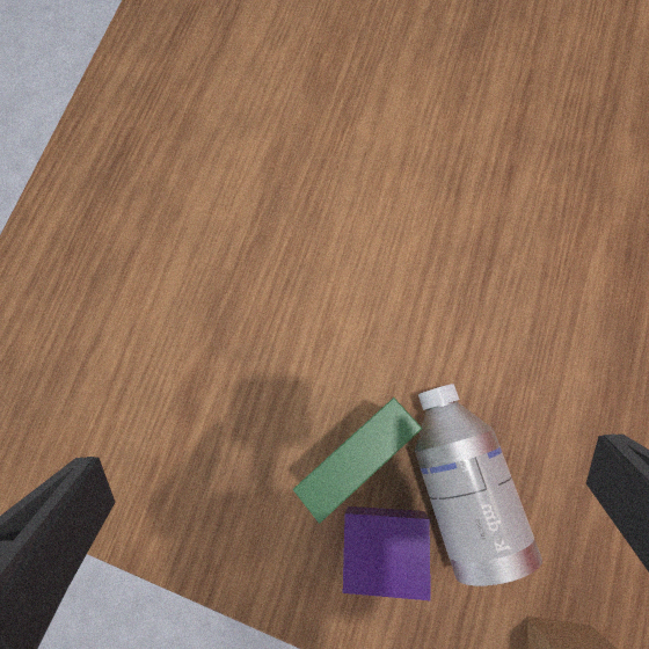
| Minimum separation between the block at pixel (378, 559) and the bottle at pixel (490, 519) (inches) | 0.2 |
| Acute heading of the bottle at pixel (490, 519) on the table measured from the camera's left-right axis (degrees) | 74 |
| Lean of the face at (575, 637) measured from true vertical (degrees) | 0 |
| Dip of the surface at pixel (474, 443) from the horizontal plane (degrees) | 16 |
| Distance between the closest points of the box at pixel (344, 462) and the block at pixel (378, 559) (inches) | 0.5 |
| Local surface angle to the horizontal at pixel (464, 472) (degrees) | 9 |
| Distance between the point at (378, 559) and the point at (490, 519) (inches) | 3.5 |
